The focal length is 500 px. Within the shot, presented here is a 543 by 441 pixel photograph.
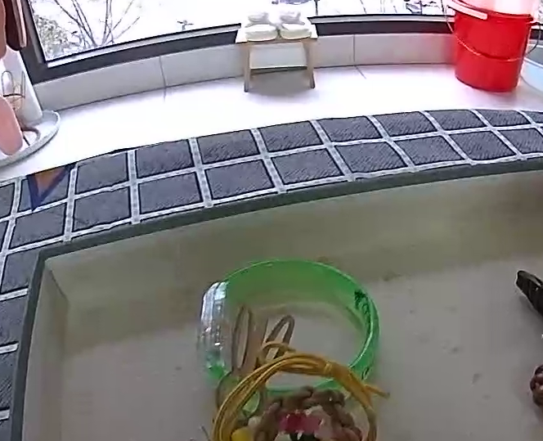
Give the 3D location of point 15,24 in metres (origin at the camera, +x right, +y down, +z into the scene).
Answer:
(-0.813, -0.682, 1.422)

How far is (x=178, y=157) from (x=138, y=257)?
123 millimetres

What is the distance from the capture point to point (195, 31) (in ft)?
6.081

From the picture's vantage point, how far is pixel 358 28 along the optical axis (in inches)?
72.96

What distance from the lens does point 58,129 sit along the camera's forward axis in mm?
1712

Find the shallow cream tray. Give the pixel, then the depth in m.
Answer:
(412, 222), 0.246 m

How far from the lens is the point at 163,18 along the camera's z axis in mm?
1831

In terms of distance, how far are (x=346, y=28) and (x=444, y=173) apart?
1.765m

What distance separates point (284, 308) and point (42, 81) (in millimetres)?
1921

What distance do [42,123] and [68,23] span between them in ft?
1.359

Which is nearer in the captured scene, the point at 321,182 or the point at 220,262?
the point at 220,262

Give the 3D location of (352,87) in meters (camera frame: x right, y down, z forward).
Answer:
(0.290, -0.485, 1.770)

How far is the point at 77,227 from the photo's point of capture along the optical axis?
29.1 cm

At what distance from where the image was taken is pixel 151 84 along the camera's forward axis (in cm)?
188.2

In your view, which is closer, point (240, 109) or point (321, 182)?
point (321, 182)

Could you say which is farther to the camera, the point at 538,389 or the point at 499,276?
the point at 499,276

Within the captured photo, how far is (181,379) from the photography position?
0.639 ft

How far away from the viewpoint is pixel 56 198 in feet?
1.042
